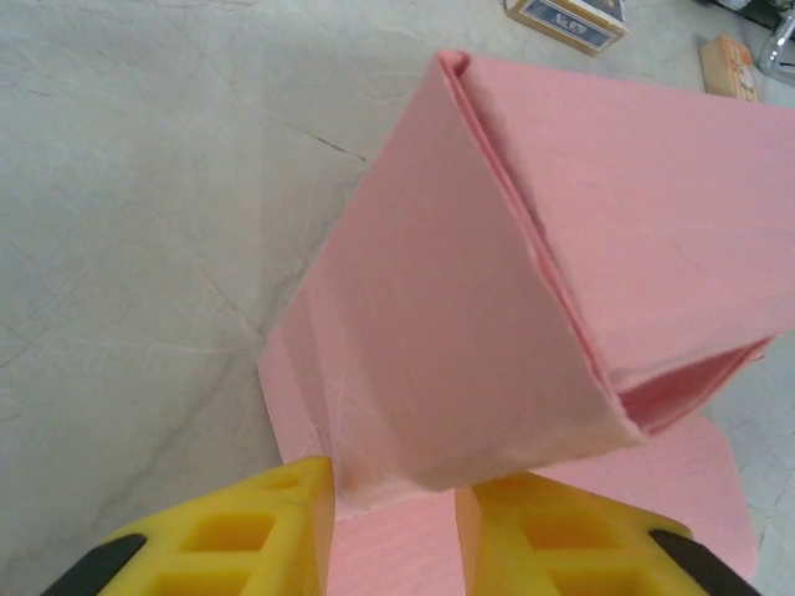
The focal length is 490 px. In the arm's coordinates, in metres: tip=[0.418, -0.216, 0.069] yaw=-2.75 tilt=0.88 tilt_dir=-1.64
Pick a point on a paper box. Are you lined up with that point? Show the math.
Paper box: at (550, 267)
Spot straight below the gripper: (310, 475)
Offset right in the picture: about -0.013 m (measured in the arm's xy plane; from this camera angle, the point appears right of the landing spot)
Offset up in the picture: about 0.023 m
Picture right, in the arm's axes = (cos(yaw), sin(yaw)) = (cos(-2.75), sin(-2.75)) = (-0.924, -0.382)
Picture up, in the arm's axes = (-sin(yaw), cos(yaw)) = (0.382, -0.924)
Move = offset right * picture right + offset up * picture up = -0.013 * (-0.924, -0.382) + 0.023 * (0.382, -0.924) = (0.021, -0.016) m
Goal = tip + move = (0.418, -0.216) + (0.021, -0.016) = (0.439, -0.232) m
Distance to move = sqrt(0.021^2 + (-0.016)^2) = 0.026 m
Lined up (within 0.02 m)? 0.026 >= 0.02, so no
